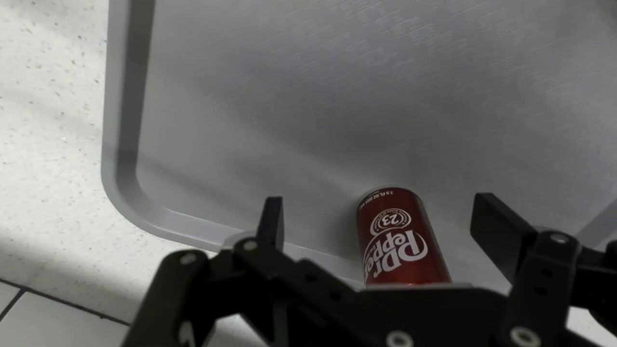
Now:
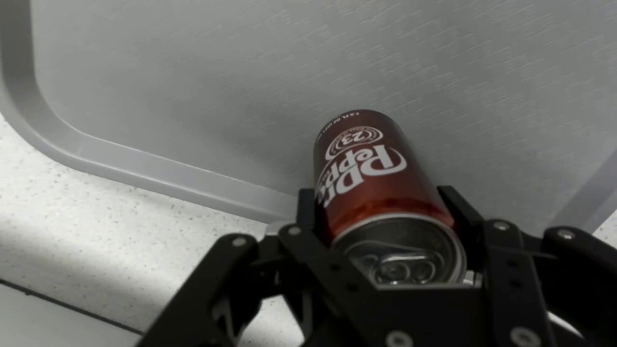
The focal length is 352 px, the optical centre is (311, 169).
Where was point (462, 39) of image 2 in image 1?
[467, 159]
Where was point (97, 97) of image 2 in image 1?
[182, 186]
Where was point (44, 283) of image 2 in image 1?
[116, 309]
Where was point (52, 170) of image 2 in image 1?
[136, 232]
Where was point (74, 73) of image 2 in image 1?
[166, 169]
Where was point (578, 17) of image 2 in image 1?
[554, 148]
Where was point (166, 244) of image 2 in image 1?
hidden
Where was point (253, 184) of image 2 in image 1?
[297, 246]
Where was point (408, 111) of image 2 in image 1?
[423, 202]
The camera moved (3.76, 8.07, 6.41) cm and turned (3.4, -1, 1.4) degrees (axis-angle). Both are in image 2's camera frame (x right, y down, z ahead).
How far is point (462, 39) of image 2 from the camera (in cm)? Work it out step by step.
Match in image 1: (467, 159)
Lens distortion: small
With the camera's turn undone = (467, 159) rotated by (-3.4, 1, -1.4) degrees = (474, 176)
Shift in y = 176 - 39 = 137 px
Pixels from centre = 176 - 169 = 7 px
Depth = (focal length * move down - pixels from centre * move ahead) / shift = (352 * 8.07 - 7 * 6.41) / 137 = (2840.64 - 44.87) / 137 = 2795.77 / 137 = 20.4 cm
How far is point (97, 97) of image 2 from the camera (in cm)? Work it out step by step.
Match in image 1: (182, 186)
Lens distortion: small
With the camera's turn undone = (182, 186) rotated by (-3.4, 1, -1.4) degrees = (189, 210)
Shift in y = 210 - 97 = 113 px
Pixels from centre = 210 - 169 = 41 px
Depth = (focal length * move down - pixels from centre * move ahead) / shift = (352 * 8.07 - 41 * 6.41) / 113 = (2840.64 - 262.81) / 113 = 2577.83 / 113 = 22.8 cm
